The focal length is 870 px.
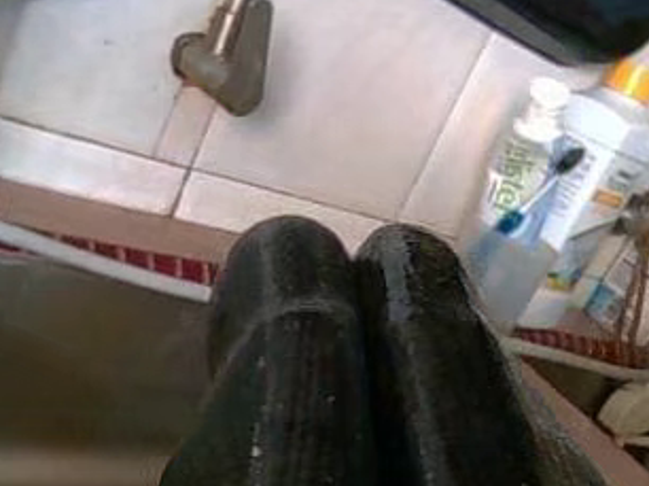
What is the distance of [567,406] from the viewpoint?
610 mm

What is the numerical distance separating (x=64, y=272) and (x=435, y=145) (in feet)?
1.071

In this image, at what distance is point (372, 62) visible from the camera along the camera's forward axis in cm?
60.8

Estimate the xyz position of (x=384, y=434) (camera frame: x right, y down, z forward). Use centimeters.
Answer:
(0.5, 1.5, 6.7)

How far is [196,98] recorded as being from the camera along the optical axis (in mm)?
555

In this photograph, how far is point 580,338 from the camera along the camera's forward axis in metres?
0.773

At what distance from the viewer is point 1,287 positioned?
447 millimetres

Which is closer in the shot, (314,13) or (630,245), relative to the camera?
(314,13)

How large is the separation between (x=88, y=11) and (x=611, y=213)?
44.1 centimetres

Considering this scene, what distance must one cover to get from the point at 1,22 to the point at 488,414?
471mm

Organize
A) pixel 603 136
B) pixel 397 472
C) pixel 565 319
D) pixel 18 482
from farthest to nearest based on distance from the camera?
1. pixel 565 319
2. pixel 603 136
3. pixel 18 482
4. pixel 397 472

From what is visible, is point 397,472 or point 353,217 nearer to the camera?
point 397,472

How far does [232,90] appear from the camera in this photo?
0.489 metres

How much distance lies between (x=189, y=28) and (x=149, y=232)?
132 mm

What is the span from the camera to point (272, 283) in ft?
0.268

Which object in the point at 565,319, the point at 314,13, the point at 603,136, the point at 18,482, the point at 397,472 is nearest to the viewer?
the point at 397,472

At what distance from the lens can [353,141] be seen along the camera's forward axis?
2.083 feet

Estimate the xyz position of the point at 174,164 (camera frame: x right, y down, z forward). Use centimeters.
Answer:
(-10.2, -5.2, 57.1)

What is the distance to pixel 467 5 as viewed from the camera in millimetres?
602

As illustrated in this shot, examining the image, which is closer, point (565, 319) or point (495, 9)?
point (495, 9)

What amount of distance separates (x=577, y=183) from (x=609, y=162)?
3.0 cm

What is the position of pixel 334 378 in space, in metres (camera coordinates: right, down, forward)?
(0.001, 0.011, 0.067)

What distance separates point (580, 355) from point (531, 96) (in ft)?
0.881
